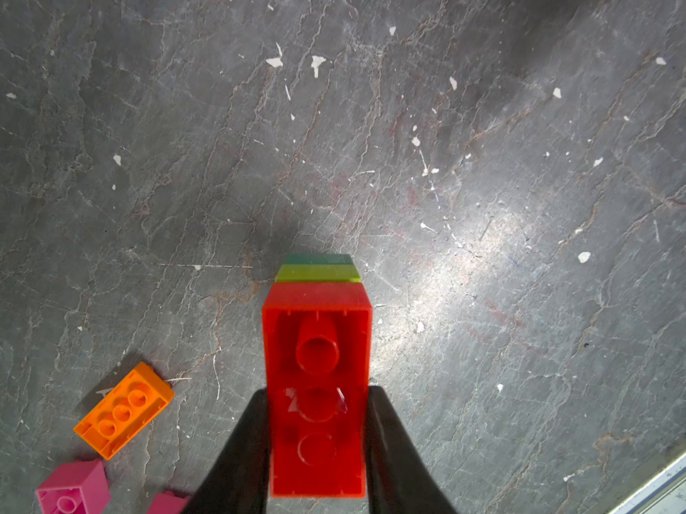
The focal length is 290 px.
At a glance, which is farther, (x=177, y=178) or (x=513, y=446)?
(x=513, y=446)

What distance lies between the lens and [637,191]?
0.623 feet

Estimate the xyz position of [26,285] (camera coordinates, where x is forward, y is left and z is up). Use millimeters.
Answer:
(173, 211, -18)

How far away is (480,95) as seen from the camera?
0.17 meters

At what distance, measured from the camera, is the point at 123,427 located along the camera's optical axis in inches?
7.52

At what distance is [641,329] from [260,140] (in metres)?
0.27

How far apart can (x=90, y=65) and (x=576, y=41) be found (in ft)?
0.91

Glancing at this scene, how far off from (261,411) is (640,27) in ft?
0.86

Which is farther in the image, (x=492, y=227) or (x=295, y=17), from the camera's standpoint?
(x=492, y=227)

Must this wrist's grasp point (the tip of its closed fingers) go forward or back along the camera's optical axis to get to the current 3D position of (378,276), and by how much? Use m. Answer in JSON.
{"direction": "forward", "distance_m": 0.093}

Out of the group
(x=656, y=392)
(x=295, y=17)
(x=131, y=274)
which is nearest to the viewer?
(x=295, y=17)

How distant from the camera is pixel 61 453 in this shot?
0.20m

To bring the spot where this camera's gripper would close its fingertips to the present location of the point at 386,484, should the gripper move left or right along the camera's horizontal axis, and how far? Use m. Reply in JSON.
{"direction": "right", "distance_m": 0.018}

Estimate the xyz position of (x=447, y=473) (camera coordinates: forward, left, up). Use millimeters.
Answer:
(225, -75, -149)

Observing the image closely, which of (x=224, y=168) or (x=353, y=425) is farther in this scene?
(x=224, y=168)

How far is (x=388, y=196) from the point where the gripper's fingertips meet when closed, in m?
0.12

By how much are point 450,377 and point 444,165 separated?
5.24 inches

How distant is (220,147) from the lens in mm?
165

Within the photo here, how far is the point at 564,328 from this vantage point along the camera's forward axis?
0.677ft

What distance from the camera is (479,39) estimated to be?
16.5 centimetres

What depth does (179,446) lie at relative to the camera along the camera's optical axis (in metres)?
0.21

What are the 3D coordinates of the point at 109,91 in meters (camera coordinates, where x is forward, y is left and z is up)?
(0.154, 0.138, 0.091)

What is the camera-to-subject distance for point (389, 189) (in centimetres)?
17.8

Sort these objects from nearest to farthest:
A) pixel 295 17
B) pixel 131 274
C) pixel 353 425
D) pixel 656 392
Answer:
pixel 353 425 < pixel 295 17 < pixel 131 274 < pixel 656 392

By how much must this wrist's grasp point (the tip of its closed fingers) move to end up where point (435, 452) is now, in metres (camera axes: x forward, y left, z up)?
(0.124, -0.074, -0.086)

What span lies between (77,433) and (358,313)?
0.23m

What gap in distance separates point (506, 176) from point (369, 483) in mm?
169
